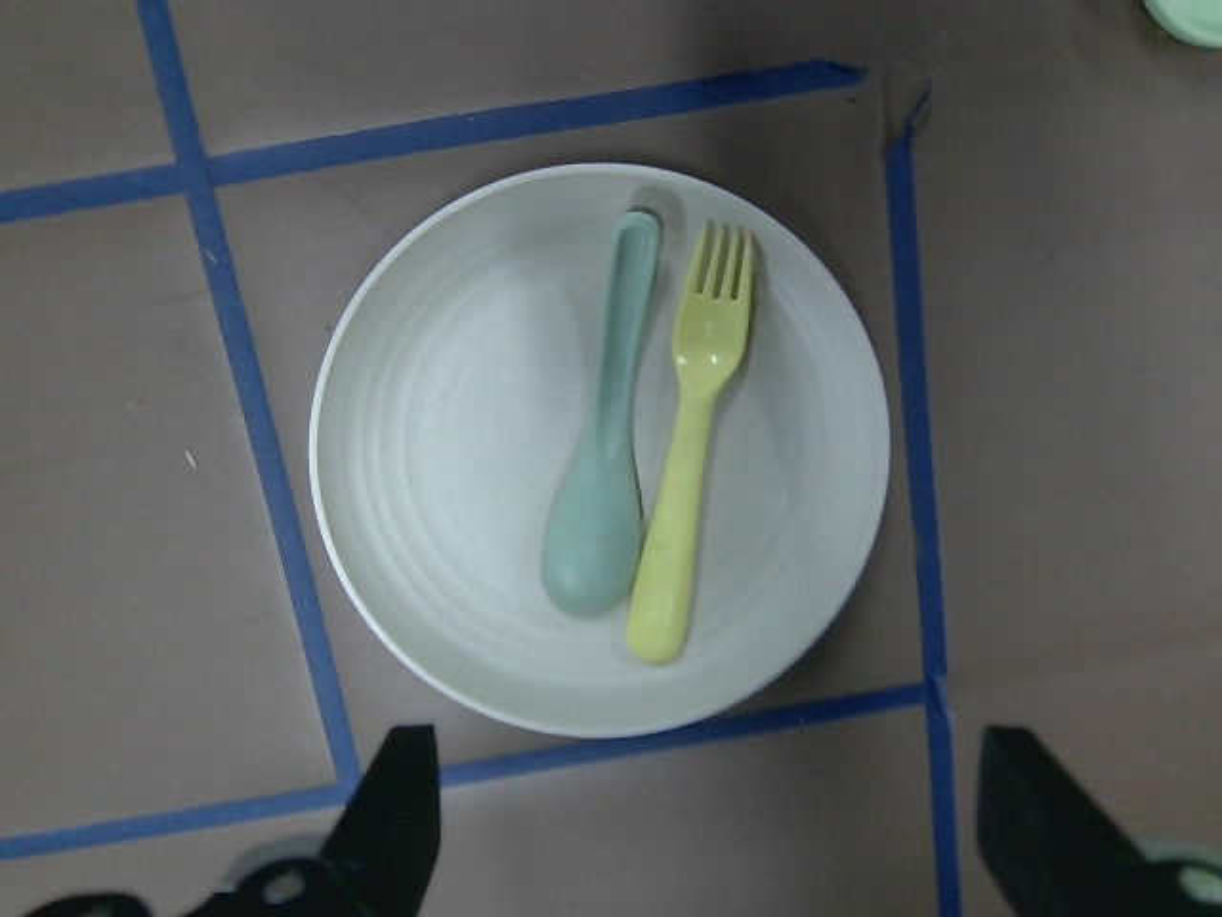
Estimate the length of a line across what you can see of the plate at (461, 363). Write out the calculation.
Real size ≈ 21.0 cm
Opposite edges: (310, 450), (888, 450)
Apparent size = 888 - 310 = 578 px
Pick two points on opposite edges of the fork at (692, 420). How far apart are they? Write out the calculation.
Real size ≈ 16.3 cm
Opposite edges: (645, 659), (731, 229)
Apparent size = √((731 - 645)² + (659 - 229)²) = 439 px
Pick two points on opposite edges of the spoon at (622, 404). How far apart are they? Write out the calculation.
Real size ≈ 14.5 cm
Opposite edges: (576, 613), (660, 237)
Apparent size = √((660 - 576)² + (613 - 237)²) = 385 px
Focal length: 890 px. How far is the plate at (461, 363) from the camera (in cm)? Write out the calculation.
Distance = focal length × real size / apparent size = 890 × 21.0 / 578 = 32.3 cm
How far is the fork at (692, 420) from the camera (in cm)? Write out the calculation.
Distance = focal length × real size / apparent size = 890 × 16.3 / 439 = 33.0 cm
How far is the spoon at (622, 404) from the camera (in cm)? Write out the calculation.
Distance = focal length × real size / apparent size = 890 × 14.5 / 385 = 33.5 cm
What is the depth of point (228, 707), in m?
0.345
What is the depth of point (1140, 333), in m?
0.336
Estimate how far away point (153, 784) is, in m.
0.350
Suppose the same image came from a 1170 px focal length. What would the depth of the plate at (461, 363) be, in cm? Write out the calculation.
Distance = focal length × real size / apparent size = 1170 × 21.0 / 578 = 42.5 cm
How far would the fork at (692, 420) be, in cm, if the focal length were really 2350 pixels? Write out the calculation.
Distance = focal length × real size / apparent size = 2350 × 16.3 / 439 = 87.3 cm
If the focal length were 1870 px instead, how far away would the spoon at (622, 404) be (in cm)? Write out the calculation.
Distance = focal length × real size / apparent size = 1870 × 14.5 / 385 = 70.4 cm
